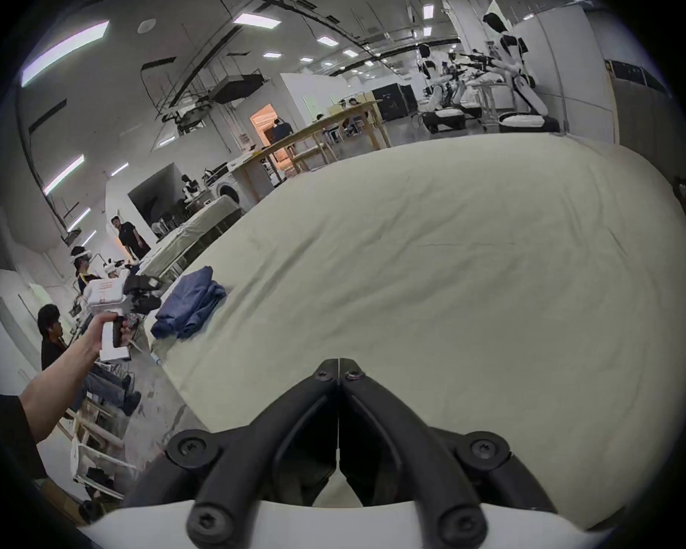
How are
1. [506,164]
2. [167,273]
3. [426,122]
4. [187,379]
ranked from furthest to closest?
1. [426,122]
2. [167,273]
3. [506,164]
4. [187,379]

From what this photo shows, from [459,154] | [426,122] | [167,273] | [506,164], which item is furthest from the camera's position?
[426,122]

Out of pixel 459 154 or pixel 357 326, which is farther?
pixel 459 154

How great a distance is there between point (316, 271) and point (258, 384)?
0.197 m

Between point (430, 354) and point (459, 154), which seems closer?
point (430, 354)

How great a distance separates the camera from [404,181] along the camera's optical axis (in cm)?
51.0

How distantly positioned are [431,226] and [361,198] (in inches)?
9.88

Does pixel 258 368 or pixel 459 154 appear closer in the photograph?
pixel 258 368

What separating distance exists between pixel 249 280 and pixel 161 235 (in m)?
6.900

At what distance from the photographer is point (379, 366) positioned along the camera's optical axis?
19.4 cm

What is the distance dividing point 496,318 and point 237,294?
1.449ft

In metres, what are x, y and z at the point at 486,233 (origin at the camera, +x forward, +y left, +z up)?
(0.263, -0.211, 0.060)

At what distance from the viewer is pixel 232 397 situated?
220 millimetres

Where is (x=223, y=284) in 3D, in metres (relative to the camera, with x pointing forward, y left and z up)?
(0.474, 0.295, -0.026)

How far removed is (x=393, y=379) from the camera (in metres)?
0.179

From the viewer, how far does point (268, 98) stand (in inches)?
200.18

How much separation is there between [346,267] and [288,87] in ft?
24.543

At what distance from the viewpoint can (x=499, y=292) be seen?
0.193 m

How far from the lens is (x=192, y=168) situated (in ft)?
17.616

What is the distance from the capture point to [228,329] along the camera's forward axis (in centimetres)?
33.3

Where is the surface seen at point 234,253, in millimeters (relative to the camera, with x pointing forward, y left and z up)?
(617, 344, 67)

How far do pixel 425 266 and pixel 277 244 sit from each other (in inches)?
14.54

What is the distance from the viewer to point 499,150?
477mm
